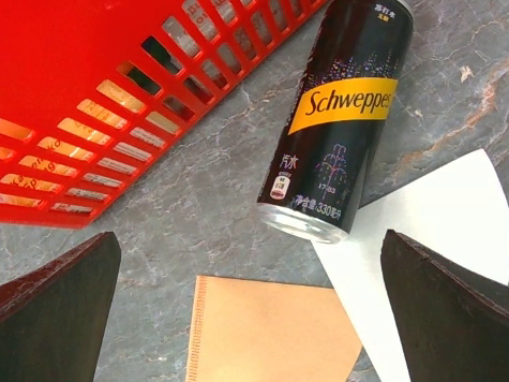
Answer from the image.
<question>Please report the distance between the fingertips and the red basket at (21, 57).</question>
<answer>135 mm.</answer>
